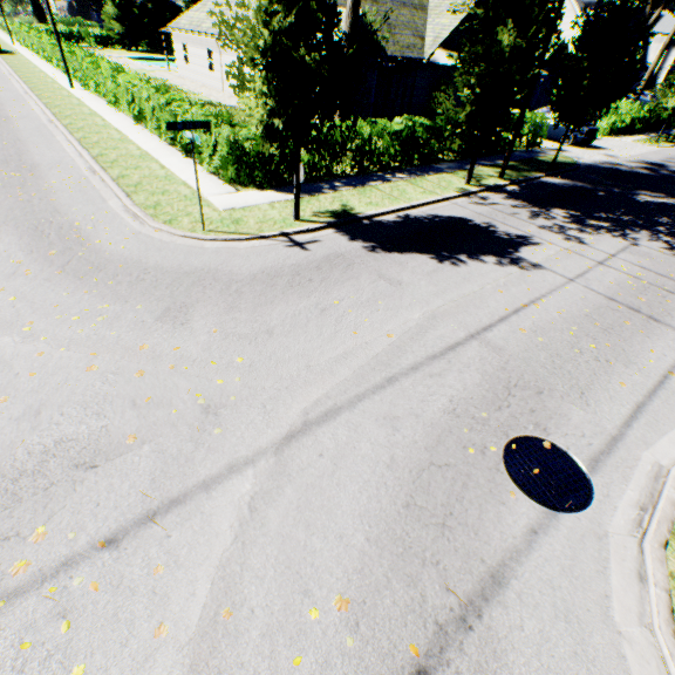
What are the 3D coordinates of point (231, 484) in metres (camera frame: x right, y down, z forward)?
(-1.27, 1.76, 4.51)

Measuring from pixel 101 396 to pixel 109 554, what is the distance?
2.28 metres

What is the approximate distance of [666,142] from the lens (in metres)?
28.0

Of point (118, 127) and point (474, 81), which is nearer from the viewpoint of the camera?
point (474, 81)

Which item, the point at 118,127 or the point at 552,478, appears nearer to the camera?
the point at 552,478

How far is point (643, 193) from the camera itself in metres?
16.4

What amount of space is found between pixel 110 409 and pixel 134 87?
17.9m

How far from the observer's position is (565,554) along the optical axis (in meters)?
4.24

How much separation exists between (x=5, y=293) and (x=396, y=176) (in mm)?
12911

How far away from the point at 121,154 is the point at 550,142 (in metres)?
25.0

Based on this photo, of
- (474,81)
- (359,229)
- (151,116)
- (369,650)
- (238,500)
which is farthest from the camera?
(151,116)

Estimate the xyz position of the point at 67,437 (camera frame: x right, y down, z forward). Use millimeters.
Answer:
(-3452, 1277, 4798)

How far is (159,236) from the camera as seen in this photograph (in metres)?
9.26

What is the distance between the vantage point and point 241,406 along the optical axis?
543 cm

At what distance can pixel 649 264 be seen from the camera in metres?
10.6

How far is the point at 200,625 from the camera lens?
346 centimetres

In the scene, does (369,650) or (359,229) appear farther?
(359,229)

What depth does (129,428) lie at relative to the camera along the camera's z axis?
16.3 ft

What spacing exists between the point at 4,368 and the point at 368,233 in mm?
8407

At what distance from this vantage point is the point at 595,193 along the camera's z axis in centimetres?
1578

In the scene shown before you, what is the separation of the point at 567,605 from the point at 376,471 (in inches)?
90.7

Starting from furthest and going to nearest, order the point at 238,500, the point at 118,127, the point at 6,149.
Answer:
the point at 118,127
the point at 6,149
the point at 238,500

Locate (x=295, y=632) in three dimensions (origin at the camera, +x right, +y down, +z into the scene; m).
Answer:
(-0.38, 2.70, 3.49)
